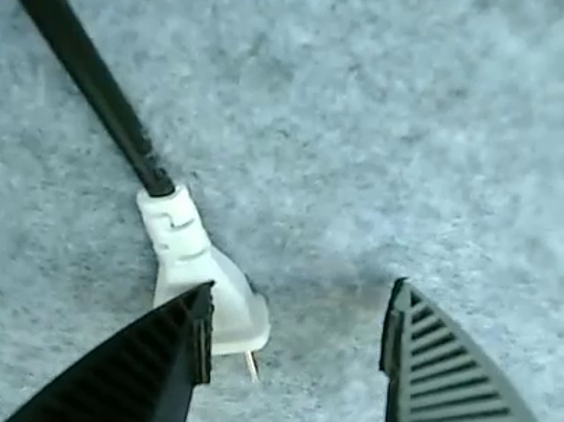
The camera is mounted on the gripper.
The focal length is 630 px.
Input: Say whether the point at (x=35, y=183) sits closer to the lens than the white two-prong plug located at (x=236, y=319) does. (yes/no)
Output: Yes
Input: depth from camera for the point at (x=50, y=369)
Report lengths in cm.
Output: Maybe 15.7cm.
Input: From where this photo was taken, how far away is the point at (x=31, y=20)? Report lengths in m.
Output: Roughly 0.088m.
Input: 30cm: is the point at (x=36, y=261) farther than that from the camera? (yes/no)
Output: No
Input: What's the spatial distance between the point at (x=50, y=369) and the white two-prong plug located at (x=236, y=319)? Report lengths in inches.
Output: Around 2.3in.
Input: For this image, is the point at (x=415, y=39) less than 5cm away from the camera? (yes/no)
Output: No
